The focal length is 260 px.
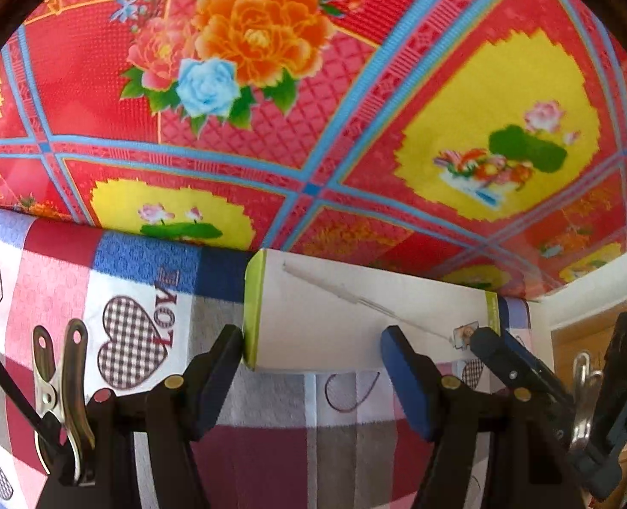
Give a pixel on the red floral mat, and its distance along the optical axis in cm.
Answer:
(363,97), 8.4 cm

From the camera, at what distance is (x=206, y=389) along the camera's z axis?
0.08 metres

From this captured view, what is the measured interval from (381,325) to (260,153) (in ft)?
0.35

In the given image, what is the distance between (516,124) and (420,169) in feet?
0.18

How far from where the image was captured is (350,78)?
77 mm

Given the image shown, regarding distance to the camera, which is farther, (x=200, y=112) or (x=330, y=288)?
(x=330, y=288)

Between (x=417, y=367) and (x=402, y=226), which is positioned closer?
(x=417, y=367)

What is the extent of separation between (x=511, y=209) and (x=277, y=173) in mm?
148

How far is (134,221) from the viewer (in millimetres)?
147

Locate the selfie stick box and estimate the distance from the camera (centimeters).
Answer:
(363, 311), 13.6 centimeters

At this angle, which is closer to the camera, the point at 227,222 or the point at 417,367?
the point at 417,367

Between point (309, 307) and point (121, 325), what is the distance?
0.393 ft

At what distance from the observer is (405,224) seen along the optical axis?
0.16 metres

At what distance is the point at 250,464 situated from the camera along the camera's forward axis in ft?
0.40

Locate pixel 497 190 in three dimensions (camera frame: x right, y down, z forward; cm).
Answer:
(10.6, -3.8, 12.2)

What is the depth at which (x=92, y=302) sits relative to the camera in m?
0.12

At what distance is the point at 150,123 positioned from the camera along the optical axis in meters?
0.09

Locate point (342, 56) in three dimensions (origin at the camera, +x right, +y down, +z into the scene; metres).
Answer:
(0.010, -0.066, 0.069)

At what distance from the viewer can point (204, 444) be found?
0.389 ft

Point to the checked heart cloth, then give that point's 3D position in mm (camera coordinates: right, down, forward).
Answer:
[141, 278], at (-112, 15, 145)
